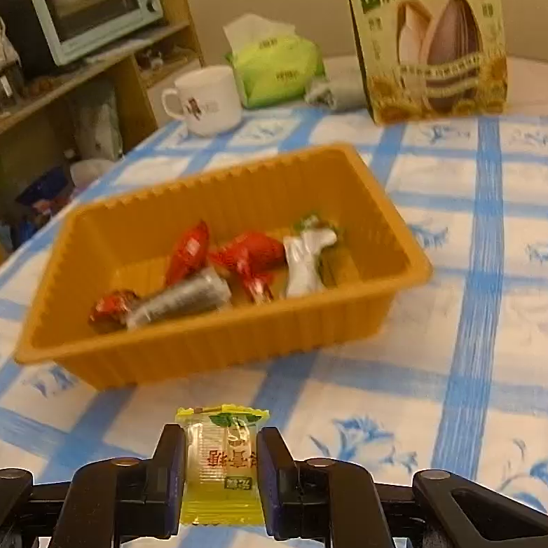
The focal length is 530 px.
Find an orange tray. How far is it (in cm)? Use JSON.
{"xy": [110, 244], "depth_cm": 48.9}
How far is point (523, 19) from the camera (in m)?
0.95
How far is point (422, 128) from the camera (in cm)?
58.4
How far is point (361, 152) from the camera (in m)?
0.57
